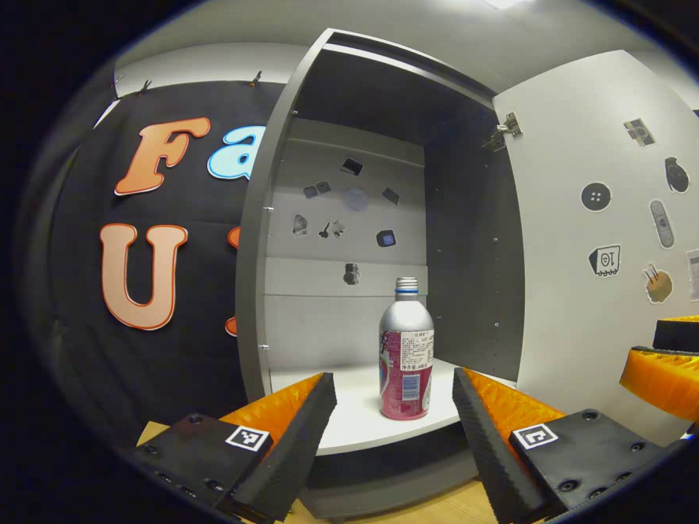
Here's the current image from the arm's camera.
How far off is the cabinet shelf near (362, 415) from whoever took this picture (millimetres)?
Depth: 264 mm.
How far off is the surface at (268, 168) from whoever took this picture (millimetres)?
Depth: 174 mm.
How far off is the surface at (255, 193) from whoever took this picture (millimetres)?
Depth: 171 mm.
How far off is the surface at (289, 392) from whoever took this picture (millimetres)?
Depth: 120 mm.
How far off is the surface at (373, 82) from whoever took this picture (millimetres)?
Depth: 326 mm.
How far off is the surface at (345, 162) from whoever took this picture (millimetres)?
Depth: 525 mm.
